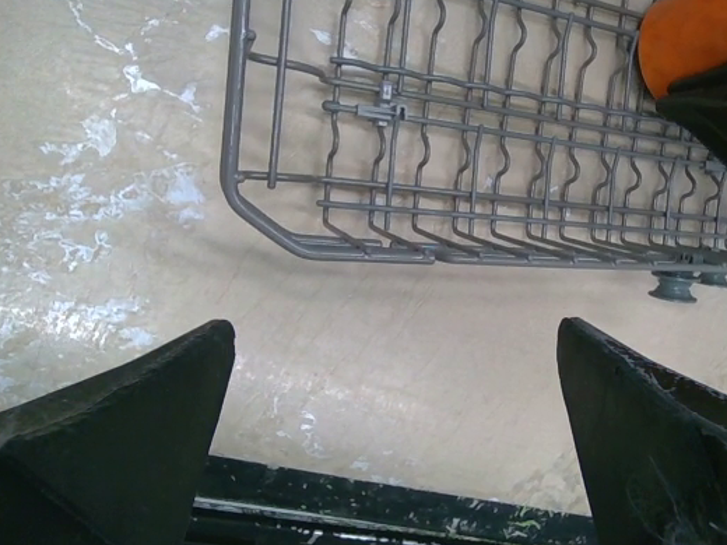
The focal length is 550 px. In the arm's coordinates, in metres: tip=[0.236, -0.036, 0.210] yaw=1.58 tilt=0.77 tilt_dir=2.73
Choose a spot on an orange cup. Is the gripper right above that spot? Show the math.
Orange cup: at (717, 20)
Spot straight below the gripper: (320, 263)
Offset right in the image ≈ 0.250 m
Offset up in the image ≈ 0.132 m
Image right, in the arm's axes = (cos(yaw), sin(yaw)) = (cos(1.58), sin(1.58)) = (-0.009, 1.000)
Image up, in the arm's axes = (-sin(yaw), cos(yaw)) = (-1.000, -0.009)
Move = offset right · image right + offset up · image up = 0.250 · (-0.009, 1.000) + 0.132 · (-1.000, -0.009) = (-0.134, 0.249) m
Target = tip + move = (0.236, -0.036) + (-0.134, 0.249) = (0.102, 0.213) m
Length of the move = √((-0.134)² + 0.249²) = 0.283 m
Lined up (within 0.02 m)? 0.283 ≥ 0.02, so no
